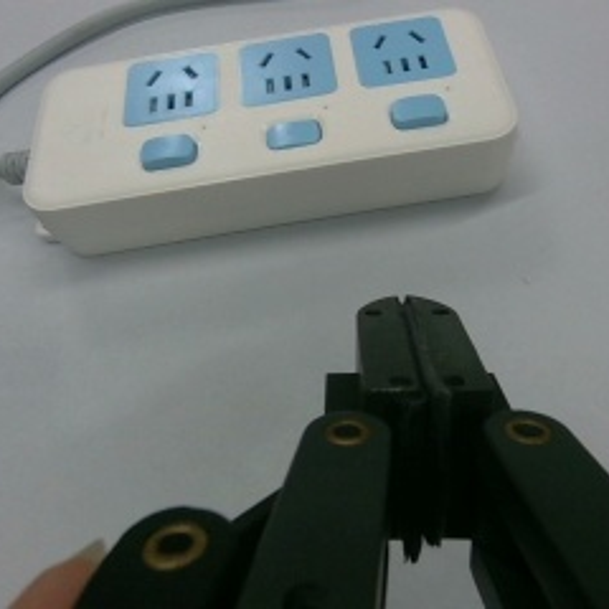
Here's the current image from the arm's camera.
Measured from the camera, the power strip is 0.185 m away.
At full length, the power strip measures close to 0.165 m.
